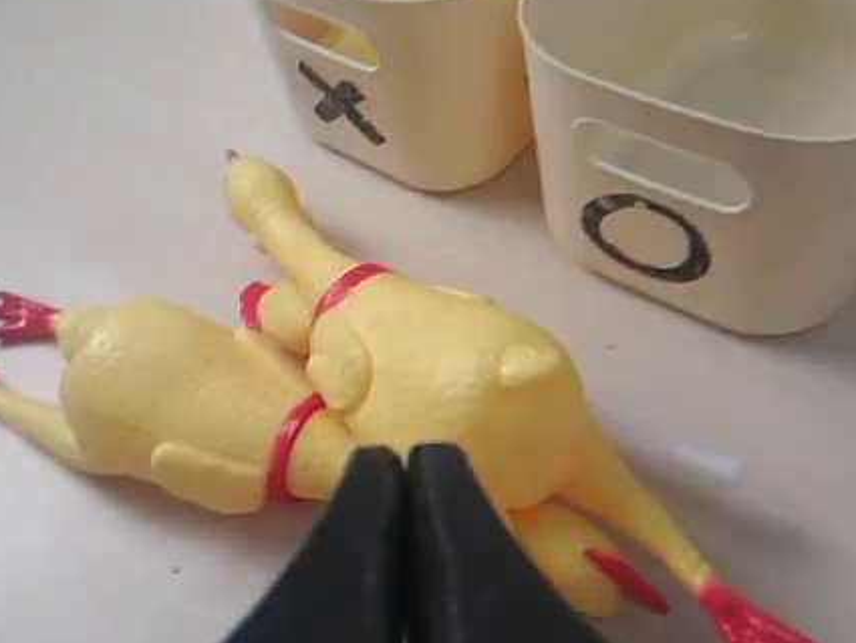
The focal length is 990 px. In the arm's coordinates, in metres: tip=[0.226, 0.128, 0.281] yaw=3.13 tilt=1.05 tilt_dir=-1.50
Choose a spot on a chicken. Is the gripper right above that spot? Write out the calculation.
Chicken: at (411, 359)
Going straight down, the gripper lands: below the picture
Offset right in the picture ~ -0.022 m
Offset up in the picture ~ 0.159 m
Picture right, in the arm's axes = (cos(yaw), sin(yaw)) = (cos(3.13), sin(3.13)) = (-1.000, 0.012)
Picture up, in the arm's axes = (-sin(yaw), cos(yaw)) = (-0.012, -1.000)
Move = offset right * picture right + offset up * picture up = -0.022 * (-1.000, 0.012) + 0.159 * (-0.012, -1.000) = (0.020, -0.159) m
New position = tip + move = (0.226, 0.128) + (0.020, -0.159) = (0.246, -0.031) m
Length of the move = sqrt(0.020**2 + (-0.159)**2) = 0.160 m
Lined up (within 0.02 m)? 0.160 >= 0.02, so no
